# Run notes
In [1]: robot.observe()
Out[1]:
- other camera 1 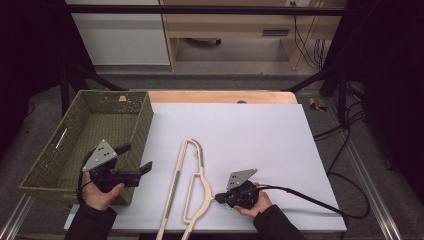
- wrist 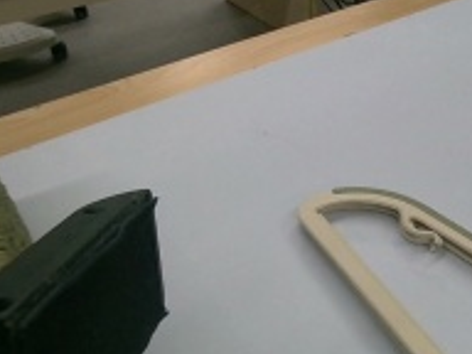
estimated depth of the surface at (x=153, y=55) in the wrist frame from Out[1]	188.1 cm.
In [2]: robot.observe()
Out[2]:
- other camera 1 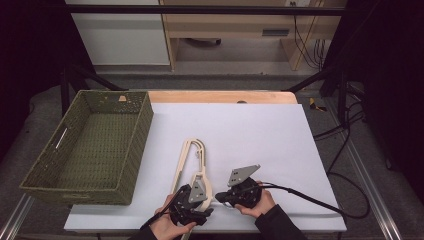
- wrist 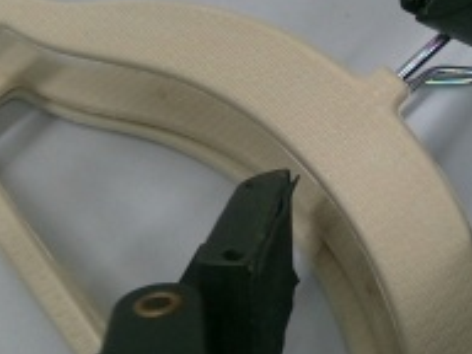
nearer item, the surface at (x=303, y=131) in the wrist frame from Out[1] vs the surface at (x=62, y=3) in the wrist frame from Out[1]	The surface at (x=303, y=131) in the wrist frame from Out[1].
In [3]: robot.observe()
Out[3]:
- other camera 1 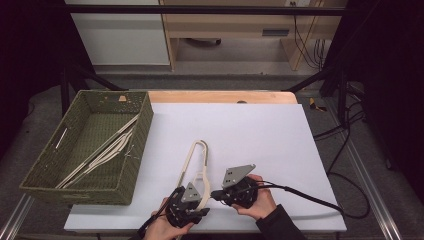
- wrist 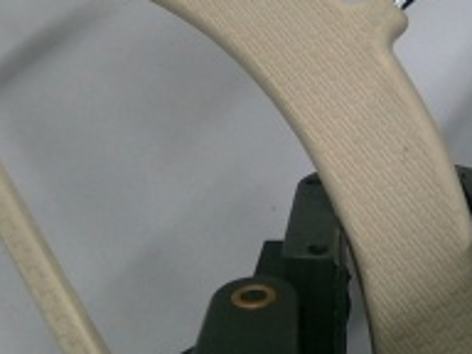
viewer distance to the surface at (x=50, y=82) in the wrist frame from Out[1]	179.2 cm.
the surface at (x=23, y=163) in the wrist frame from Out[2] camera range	14.7 cm.
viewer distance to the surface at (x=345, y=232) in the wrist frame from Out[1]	32.8 cm.
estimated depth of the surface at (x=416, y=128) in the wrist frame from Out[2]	13.2 cm.
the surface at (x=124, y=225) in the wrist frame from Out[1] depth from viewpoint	8.8 cm.
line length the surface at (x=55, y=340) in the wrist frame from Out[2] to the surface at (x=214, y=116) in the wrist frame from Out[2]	6.2 cm.
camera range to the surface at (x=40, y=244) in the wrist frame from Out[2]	13.4 cm.
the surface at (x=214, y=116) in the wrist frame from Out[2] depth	13.2 cm.
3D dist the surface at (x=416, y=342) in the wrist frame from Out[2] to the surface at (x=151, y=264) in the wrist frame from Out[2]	6.9 cm.
